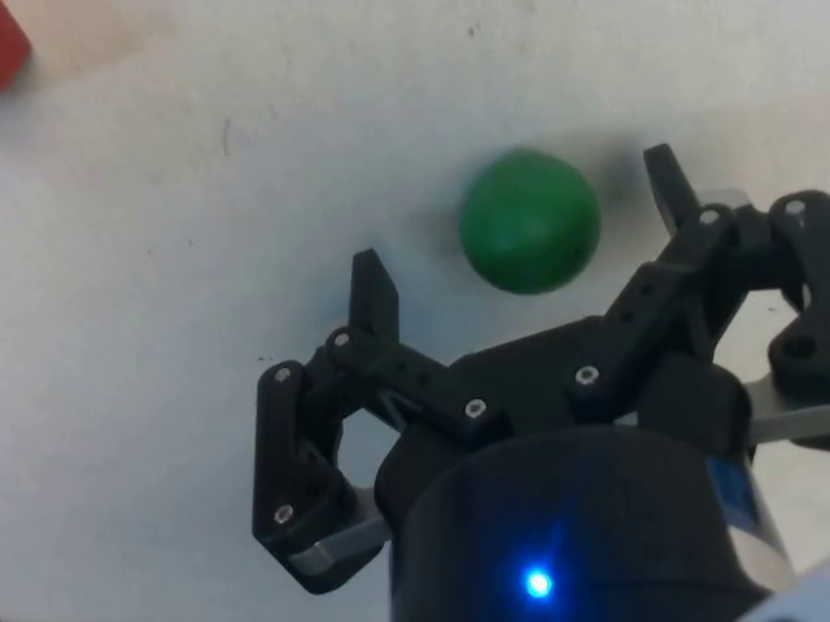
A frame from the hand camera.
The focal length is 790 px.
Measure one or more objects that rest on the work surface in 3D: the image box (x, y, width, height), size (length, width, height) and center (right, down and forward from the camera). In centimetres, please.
green ball: [459, 150, 141, 144]; [4.0, 2.8, 4.2]; [3.4, -3.1, 24.1] cm

